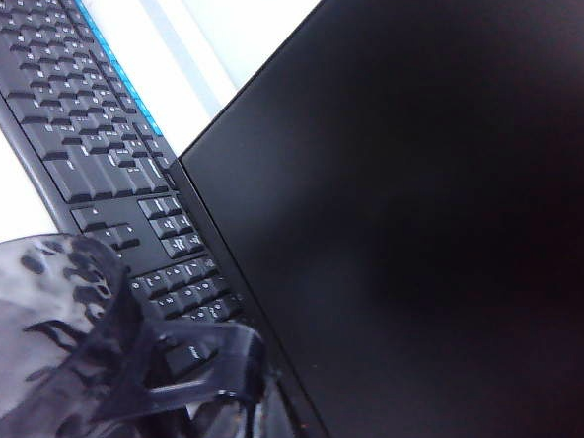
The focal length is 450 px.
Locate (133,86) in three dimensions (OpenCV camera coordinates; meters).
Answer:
(-0.161, -0.135, 0.459)

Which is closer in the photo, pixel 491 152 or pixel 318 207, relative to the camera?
pixel 491 152

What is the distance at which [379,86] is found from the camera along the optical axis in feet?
0.76

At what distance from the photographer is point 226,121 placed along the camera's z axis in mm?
295

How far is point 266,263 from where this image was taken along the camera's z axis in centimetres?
28.6

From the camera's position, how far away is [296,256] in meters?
0.27

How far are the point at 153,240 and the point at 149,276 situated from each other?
35mm

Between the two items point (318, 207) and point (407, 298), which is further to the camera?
point (318, 207)

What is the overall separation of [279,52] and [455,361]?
197mm

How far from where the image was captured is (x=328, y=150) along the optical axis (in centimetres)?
25.3

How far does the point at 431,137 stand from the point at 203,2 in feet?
0.99

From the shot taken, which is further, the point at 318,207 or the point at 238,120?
the point at 238,120

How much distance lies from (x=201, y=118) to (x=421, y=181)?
0.26 meters

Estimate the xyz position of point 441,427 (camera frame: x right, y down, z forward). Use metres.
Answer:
(0.077, 0.107, 0.232)

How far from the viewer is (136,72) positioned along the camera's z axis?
0.46 m

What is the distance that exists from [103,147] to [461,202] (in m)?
0.29

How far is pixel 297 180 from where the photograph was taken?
268mm

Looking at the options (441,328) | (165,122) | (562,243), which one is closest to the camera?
(562,243)

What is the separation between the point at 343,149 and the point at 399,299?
87 mm

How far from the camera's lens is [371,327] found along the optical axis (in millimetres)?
249

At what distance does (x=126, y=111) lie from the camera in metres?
0.42

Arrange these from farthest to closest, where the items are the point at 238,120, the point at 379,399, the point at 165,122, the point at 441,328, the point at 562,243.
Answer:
the point at 165,122, the point at 238,120, the point at 379,399, the point at 441,328, the point at 562,243

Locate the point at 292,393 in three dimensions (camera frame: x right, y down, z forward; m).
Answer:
(0.000, 0.109, 0.285)
